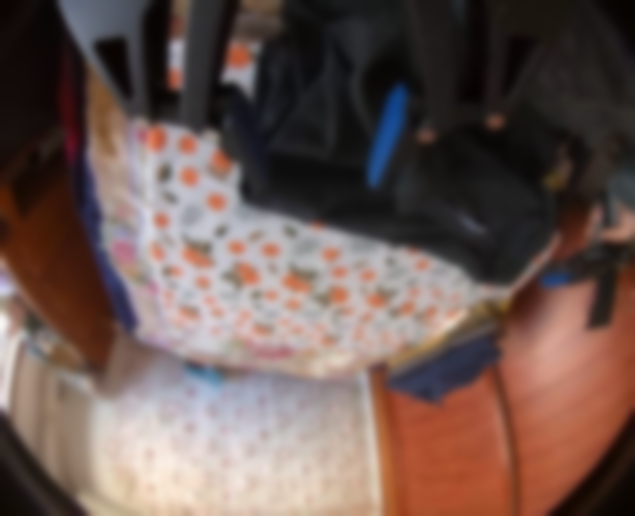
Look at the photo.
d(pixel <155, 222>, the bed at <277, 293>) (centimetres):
18.5
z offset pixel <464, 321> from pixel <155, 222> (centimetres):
17.5
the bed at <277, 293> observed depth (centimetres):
33.0
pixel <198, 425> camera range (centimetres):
131.3
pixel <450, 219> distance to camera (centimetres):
22.3
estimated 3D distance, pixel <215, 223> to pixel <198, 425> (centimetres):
192.2
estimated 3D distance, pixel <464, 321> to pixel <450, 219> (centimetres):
29.8
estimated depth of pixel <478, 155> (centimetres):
17.0
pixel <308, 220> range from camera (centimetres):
21.5
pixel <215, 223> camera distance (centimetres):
24.1
